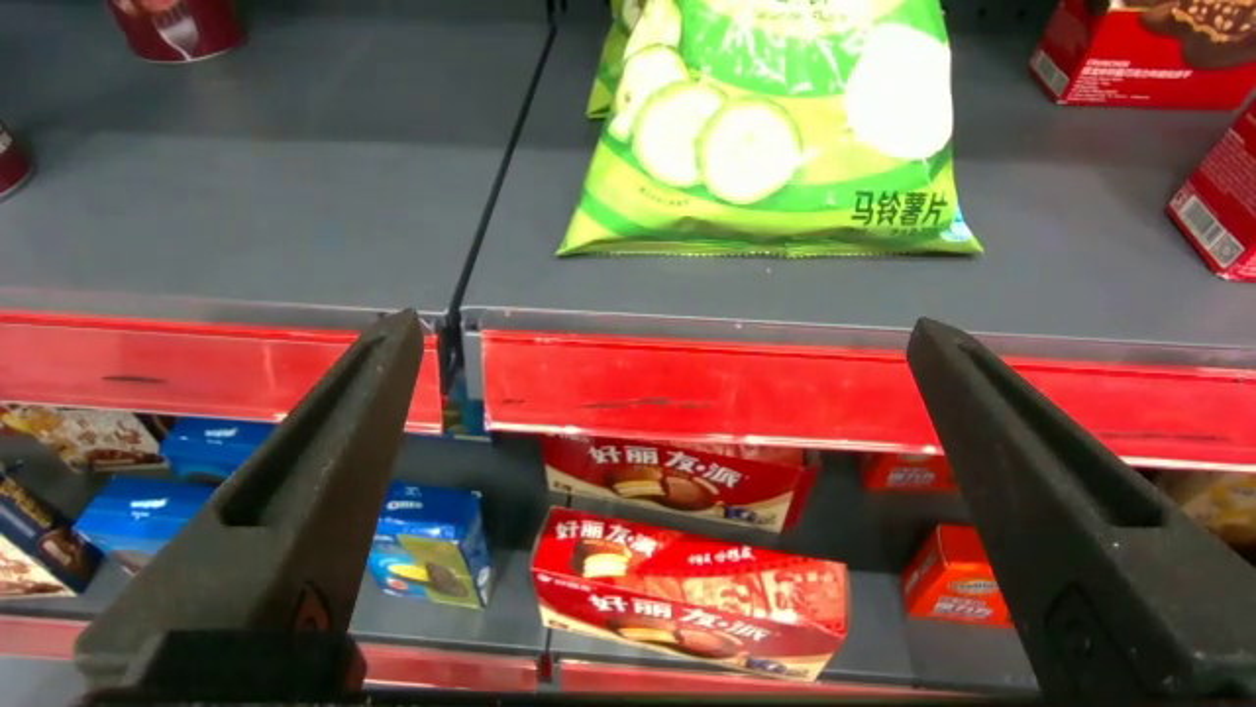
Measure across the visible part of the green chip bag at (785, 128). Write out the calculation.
Real size: about 13.2 cm
Edge pixels: (605, 128), (950, 128)
Size in the image = 950 - 605 = 345 px
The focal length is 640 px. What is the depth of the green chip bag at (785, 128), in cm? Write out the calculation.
Distance from the camera = focal length * real size / size in the image = 640 * 13.2 / 345 = 24.5 cm
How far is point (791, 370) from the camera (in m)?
0.245
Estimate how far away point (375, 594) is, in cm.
59.8
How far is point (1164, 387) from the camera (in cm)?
23.8
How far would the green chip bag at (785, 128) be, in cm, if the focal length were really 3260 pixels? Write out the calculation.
Distance from the camera = focal length * real size / size in the image = 3260 * 13.2 / 345 = 124.7 cm
